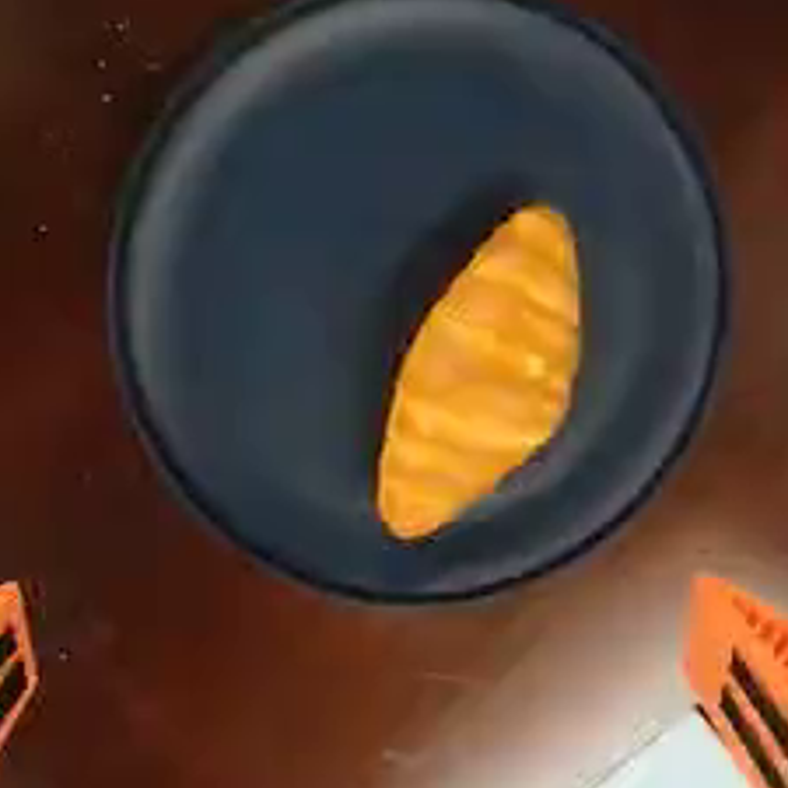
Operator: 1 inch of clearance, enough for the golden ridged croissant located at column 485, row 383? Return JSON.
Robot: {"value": false}
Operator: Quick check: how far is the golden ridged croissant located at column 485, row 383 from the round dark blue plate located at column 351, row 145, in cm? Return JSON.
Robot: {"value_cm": 11.3}
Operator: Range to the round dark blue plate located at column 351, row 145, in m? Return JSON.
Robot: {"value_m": 0.344}
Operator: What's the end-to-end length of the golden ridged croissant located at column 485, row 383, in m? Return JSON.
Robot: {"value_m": 0.142}
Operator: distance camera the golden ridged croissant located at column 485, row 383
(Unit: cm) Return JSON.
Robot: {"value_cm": 32.7}
